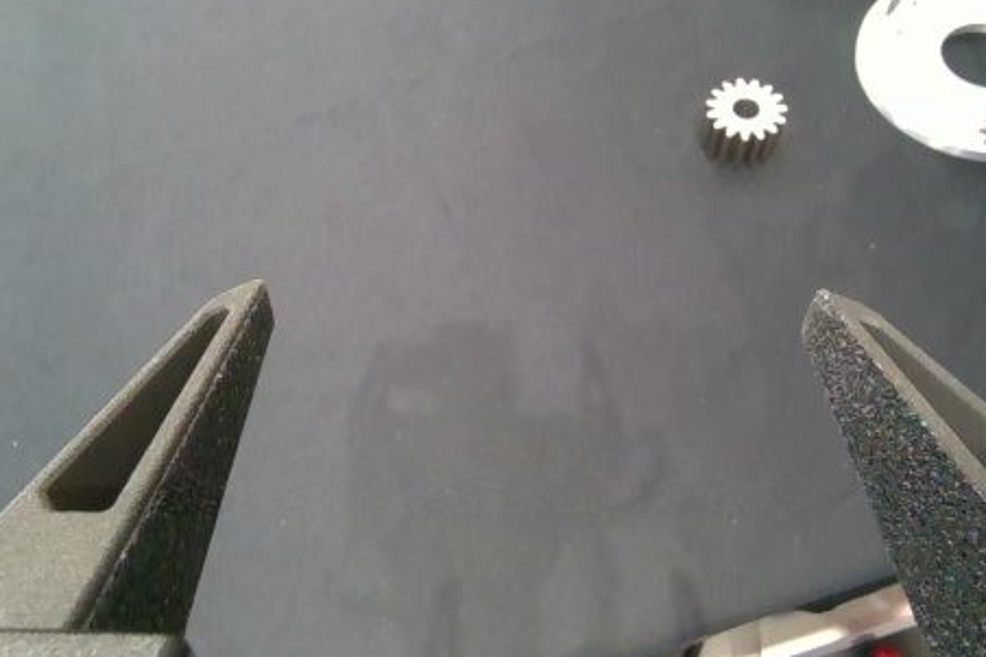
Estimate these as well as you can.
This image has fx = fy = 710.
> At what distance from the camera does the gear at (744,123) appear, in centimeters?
Roughly 37.9 centimeters.
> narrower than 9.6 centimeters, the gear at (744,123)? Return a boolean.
true
